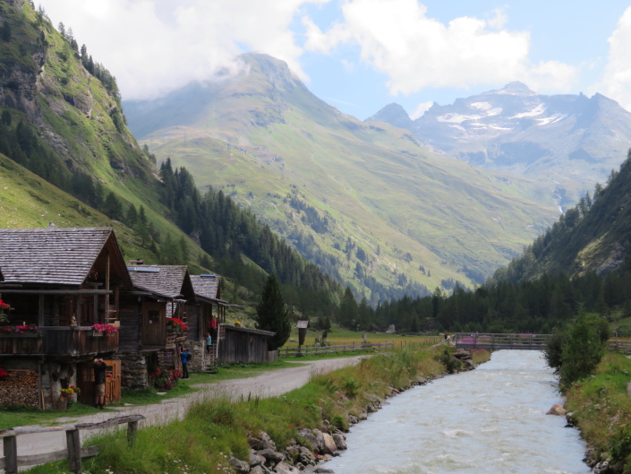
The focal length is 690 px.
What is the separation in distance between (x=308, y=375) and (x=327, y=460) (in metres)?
22.6

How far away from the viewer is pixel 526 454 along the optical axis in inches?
1224

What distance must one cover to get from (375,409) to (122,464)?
95.0ft

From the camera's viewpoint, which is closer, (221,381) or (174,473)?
(174,473)

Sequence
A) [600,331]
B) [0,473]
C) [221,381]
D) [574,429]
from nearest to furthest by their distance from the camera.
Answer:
1. [0,473]
2. [574,429]
3. [221,381]
4. [600,331]

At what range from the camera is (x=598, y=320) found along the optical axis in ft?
182

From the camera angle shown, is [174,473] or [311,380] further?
[311,380]

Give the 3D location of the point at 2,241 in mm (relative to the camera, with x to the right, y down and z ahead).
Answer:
(-15996, 230, 35271)

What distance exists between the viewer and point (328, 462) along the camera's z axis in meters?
29.7

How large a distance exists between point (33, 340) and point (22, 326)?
2.94 feet

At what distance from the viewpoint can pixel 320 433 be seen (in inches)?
1279

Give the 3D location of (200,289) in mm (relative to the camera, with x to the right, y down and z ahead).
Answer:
(-11011, 5039, 65953)

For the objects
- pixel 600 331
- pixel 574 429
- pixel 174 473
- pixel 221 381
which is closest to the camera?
pixel 174 473

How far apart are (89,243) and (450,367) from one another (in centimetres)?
5343

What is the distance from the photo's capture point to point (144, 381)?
41.3 meters

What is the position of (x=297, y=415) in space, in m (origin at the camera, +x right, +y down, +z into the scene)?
(-0.84, 8.36, 32.47)

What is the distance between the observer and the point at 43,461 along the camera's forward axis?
16.6 m

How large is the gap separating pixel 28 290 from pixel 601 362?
45.3 meters

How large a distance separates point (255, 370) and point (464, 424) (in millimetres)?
27814

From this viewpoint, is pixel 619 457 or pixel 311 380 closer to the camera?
pixel 619 457

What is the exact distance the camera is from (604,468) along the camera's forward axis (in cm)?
2667

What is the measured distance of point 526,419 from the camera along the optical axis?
1622 inches

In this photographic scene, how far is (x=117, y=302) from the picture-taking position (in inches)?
1543
